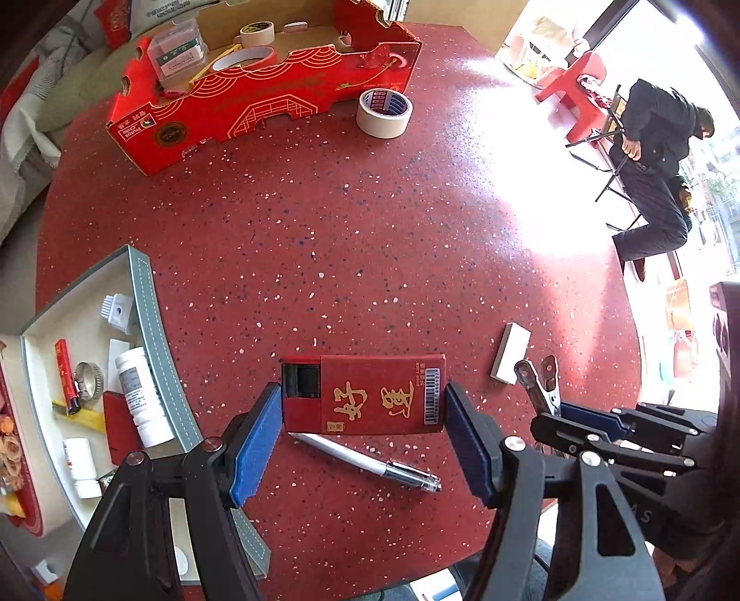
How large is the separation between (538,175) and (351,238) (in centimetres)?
27.8

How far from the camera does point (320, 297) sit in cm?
24.2

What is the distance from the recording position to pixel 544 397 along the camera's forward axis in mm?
130

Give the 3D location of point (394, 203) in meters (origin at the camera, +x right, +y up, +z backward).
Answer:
(0.030, 0.110, -0.263)

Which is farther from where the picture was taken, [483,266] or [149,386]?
[483,266]

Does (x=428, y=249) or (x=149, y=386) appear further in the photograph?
(x=428, y=249)

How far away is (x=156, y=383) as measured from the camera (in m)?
0.18

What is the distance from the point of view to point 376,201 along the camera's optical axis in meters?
0.26

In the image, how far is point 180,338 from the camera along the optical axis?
8.69 inches

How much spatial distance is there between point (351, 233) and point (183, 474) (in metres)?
0.23

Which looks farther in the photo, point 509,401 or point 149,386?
point 509,401

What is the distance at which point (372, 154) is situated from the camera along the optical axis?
0.27 meters

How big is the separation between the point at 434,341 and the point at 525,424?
0.14 m

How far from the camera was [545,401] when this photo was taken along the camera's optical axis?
5.04 inches

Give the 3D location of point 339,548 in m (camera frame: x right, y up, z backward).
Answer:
(-0.024, -0.231, -0.210)

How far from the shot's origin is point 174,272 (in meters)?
0.23

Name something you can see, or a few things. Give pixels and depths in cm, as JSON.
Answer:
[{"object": "tray", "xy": [152, 324], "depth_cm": 19.1}, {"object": "red box", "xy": [365, 395], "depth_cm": 11.2}]

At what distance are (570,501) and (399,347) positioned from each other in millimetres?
197
